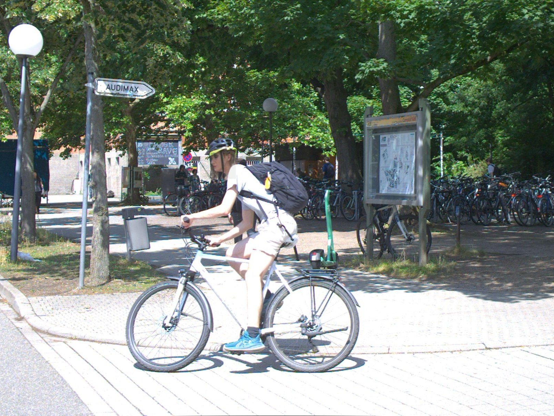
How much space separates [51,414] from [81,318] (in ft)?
16.5

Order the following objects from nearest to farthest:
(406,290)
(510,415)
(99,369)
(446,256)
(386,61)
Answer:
(510,415), (99,369), (406,290), (446,256), (386,61)

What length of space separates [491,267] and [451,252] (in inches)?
114

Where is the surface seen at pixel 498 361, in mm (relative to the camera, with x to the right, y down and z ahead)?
(1703, 1173, 9141)

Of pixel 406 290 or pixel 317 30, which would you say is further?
pixel 317 30

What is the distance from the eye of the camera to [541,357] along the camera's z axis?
9.16m

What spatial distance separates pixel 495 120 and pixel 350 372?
123ft

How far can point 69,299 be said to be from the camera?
45.3 ft

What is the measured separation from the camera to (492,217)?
27751 mm

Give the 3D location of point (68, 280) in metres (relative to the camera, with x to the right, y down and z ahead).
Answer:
(-2.83, 0.98, 16.12)

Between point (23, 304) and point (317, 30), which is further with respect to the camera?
point (317, 30)

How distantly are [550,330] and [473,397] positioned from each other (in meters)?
2.73

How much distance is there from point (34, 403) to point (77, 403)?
0.29 m

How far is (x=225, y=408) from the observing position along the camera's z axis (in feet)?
25.8

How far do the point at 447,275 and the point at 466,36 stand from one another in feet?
24.6

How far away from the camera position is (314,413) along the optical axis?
7592 mm

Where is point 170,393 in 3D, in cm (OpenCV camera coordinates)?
(-75, 129, 832)

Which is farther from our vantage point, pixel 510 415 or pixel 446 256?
pixel 446 256

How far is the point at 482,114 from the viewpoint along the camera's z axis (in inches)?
2128

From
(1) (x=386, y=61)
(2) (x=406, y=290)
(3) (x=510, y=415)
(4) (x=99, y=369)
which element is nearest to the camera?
(3) (x=510, y=415)

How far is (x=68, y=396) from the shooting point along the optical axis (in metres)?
8.30

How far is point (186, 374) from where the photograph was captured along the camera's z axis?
9056mm

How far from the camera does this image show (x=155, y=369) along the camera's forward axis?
9.30m
